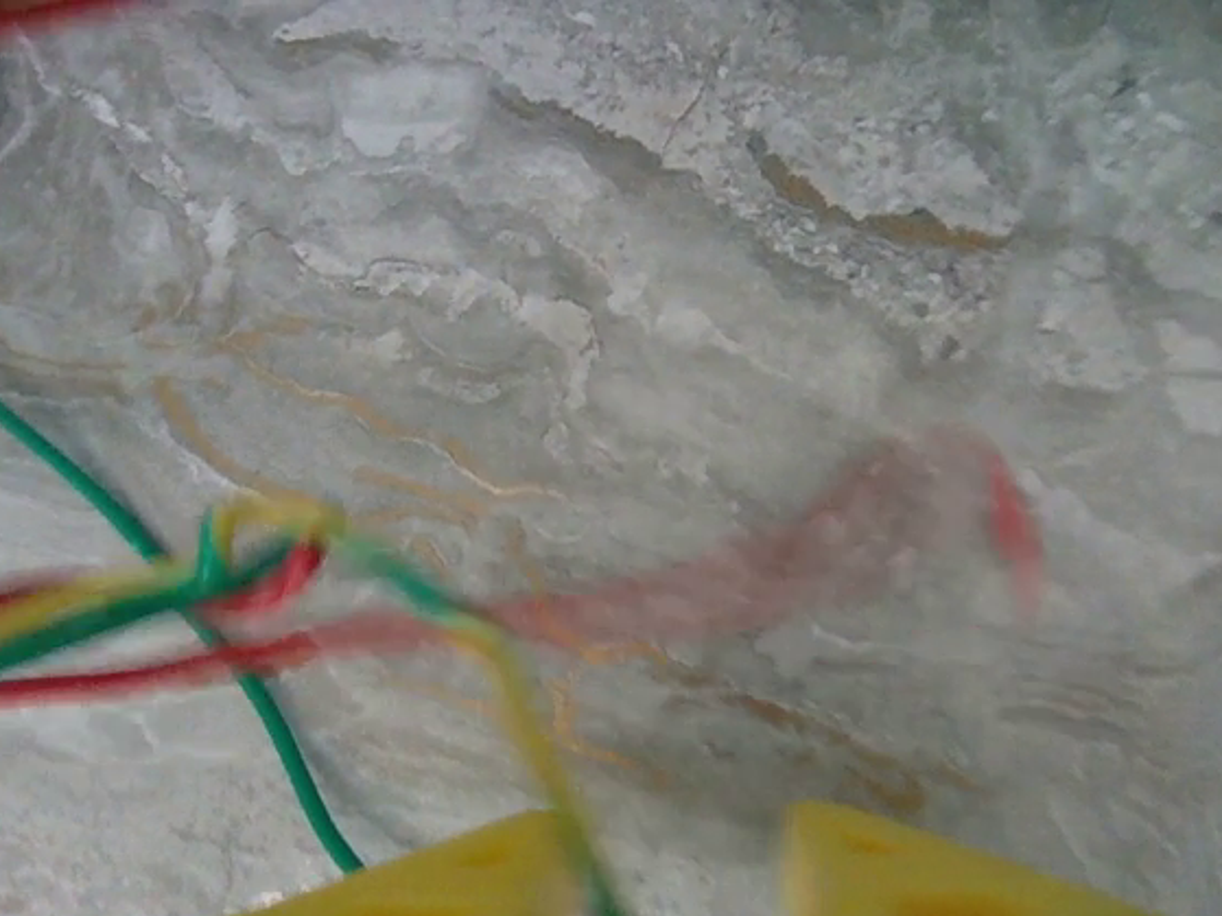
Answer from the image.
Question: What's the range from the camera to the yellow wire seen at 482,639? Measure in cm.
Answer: 13.1 cm

